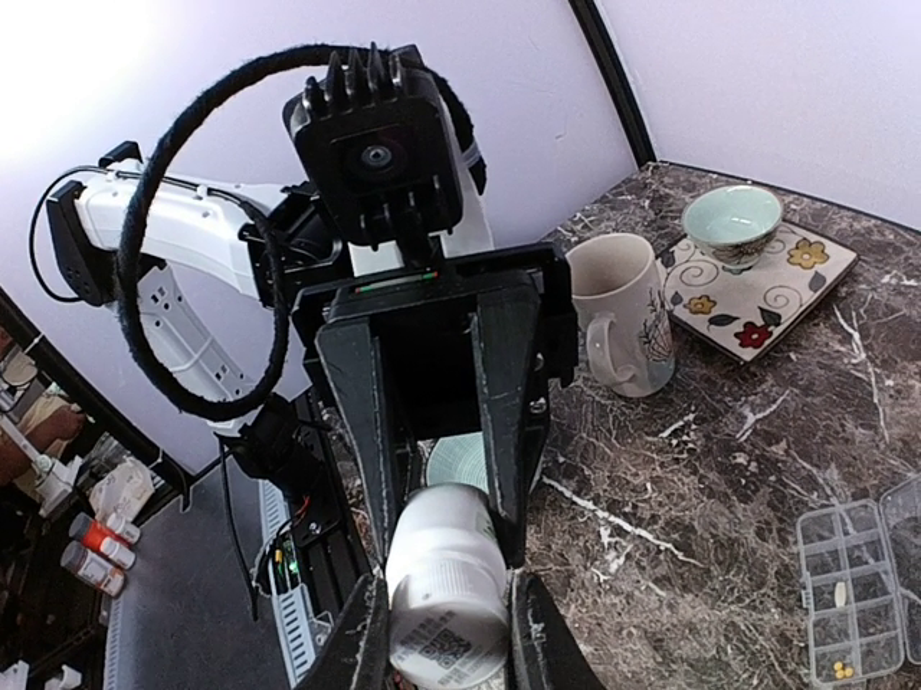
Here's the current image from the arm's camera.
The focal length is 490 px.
<question>Which would survive longer if the image were gradually cropped from the right: the mug near (619, 301) or the white pill bottle near (446, 567)?</question>
<answer>the white pill bottle</answer>
<question>In a top-bottom mirrored copy of this photo, which side shows the mug near (619, 301), left or right?</question>
<answer>right</answer>
<question>Would a student be correct in claiming the camera is closer to the white pill bottle near (446, 567) than to the mug near (619, 301)?</question>
<answer>yes</answer>
